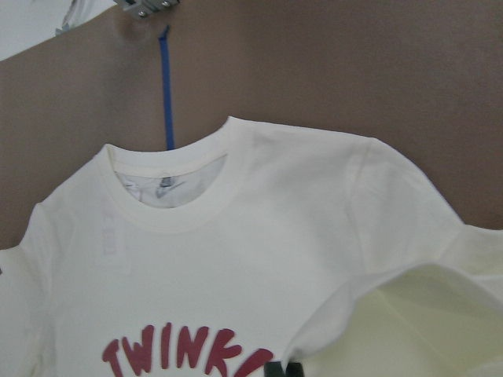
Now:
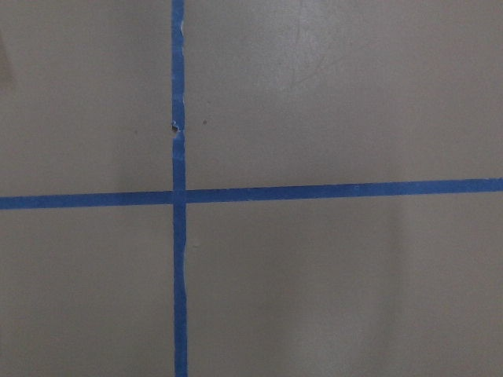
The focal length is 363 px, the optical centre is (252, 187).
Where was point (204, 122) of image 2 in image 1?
out of view
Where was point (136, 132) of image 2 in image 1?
out of view
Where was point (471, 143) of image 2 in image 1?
out of view
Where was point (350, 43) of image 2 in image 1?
out of view
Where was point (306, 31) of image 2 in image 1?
out of view
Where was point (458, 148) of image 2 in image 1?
out of view
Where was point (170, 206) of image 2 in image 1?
out of view
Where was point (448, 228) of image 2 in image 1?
out of view
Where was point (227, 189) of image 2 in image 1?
out of view
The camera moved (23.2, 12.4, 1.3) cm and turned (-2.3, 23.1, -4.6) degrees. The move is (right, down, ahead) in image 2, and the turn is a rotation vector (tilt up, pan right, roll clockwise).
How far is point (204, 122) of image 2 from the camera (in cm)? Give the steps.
In image 1: out of view, so can't triangulate
Depth by eye ≈ 28.3 cm
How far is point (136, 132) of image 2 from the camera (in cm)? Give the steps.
In image 1: out of view, so can't triangulate
Depth by eye ≈ 28.5 cm
